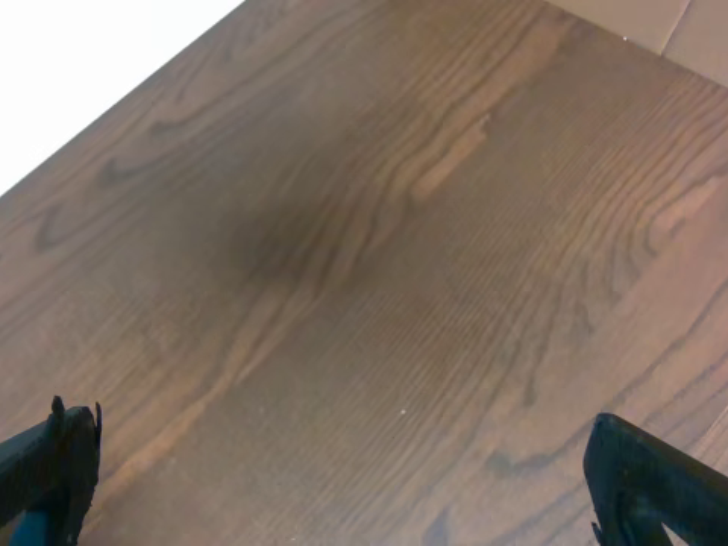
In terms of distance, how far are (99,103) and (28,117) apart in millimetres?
76

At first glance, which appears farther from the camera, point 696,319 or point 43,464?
point 696,319

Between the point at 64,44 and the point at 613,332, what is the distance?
22.25 inches

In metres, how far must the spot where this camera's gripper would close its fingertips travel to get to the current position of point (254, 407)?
0.324

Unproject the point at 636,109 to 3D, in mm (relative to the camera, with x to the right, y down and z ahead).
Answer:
(255, -153, 470)

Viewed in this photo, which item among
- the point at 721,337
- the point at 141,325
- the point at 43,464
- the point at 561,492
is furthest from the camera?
the point at 141,325

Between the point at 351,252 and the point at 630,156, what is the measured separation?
0.872ft

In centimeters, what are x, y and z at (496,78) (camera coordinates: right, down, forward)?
(13.4, -19.8, 50.3)

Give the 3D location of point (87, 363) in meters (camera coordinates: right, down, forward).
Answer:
(-0.249, 0.081, 0.429)

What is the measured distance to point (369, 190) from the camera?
0.466 meters

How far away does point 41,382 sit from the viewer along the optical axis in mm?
426

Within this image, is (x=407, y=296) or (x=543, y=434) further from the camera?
(x=407, y=296)

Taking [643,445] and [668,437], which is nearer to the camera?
[643,445]

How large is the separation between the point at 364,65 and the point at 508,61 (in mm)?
149

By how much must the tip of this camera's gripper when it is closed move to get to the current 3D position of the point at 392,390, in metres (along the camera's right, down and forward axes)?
(0.026, 0.059, 0.298)

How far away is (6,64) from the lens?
0.438m

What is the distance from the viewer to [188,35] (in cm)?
56.4

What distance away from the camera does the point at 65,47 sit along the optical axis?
18.44 inches

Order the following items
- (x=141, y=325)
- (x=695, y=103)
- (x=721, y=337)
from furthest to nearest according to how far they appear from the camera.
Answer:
(x=695, y=103)
(x=141, y=325)
(x=721, y=337)

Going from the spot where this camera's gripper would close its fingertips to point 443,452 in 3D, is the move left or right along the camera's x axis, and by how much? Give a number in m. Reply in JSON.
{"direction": "right", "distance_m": 0.064}

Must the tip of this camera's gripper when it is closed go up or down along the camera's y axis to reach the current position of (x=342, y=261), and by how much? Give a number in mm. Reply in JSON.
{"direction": "up", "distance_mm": 45}

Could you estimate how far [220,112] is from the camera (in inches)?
20.67

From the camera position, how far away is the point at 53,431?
3.15 inches

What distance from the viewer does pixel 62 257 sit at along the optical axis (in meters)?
0.475

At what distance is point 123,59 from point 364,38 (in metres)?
0.266

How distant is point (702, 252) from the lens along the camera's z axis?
411 millimetres

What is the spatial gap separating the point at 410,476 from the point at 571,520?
11.3 centimetres
